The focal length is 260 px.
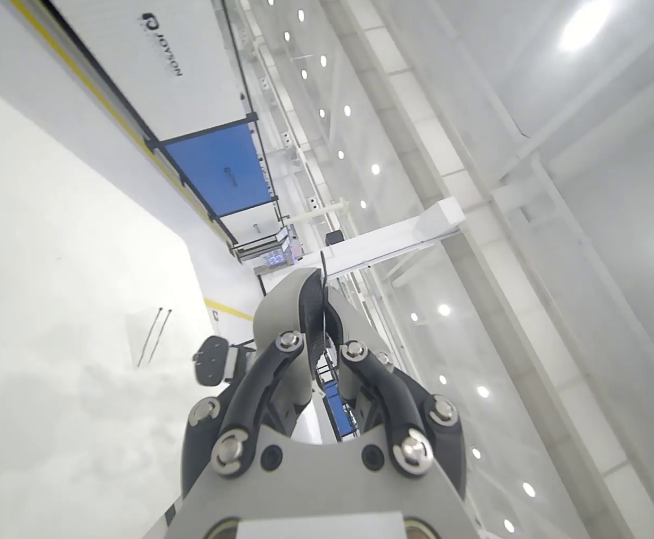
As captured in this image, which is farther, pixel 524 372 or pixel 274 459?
pixel 524 372

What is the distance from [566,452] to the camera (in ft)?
8.566

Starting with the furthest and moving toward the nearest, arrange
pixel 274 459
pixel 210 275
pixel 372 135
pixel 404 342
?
1. pixel 404 342
2. pixel 372 135
3. pixel 210 275
4. pixel 274 459

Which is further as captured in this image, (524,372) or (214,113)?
(524,372)

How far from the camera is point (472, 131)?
3.158 meters

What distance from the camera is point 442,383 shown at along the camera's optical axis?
4.581 meters

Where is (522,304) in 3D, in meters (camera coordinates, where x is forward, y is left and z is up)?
(2.720, -2.220, -0.398)

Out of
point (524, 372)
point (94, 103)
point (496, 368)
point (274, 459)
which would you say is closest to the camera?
point (274, 459)

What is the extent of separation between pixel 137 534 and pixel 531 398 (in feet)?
13.646

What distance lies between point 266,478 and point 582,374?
3806 millimetres

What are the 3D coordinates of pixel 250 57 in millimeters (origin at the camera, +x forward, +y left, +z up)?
(5808, 1762, 4860)

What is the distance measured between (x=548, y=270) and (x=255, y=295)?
399.6 centimetres

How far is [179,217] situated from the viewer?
2.293m

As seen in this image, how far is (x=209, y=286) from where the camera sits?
2348 millimetres

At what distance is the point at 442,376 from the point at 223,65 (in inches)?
213.51

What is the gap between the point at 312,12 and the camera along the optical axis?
509.0cm

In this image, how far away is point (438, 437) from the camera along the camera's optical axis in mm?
63

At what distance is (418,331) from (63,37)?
5646 millimetres

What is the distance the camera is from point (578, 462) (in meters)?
2.486

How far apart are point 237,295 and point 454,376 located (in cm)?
400.4

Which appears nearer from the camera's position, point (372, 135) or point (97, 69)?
point (97, 69)

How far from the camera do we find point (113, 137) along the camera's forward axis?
1642 millimetres

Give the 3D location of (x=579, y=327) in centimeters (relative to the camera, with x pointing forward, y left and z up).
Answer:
(238.8, -256.2, -58.4)
